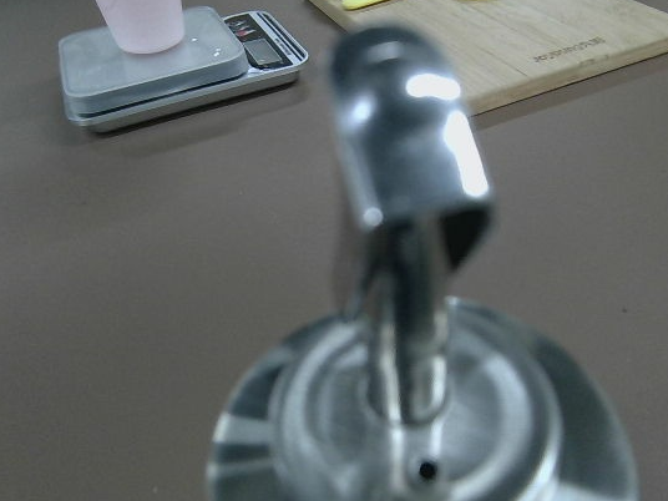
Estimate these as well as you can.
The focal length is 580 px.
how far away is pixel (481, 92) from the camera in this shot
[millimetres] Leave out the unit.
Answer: 435
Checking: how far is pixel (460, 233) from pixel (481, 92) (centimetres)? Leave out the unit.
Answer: 35.7
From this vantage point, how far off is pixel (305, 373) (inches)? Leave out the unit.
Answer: 5.9
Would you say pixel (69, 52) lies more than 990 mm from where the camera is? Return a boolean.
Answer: false
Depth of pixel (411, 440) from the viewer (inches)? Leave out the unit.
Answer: 5.1
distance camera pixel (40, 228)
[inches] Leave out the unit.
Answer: 15.2
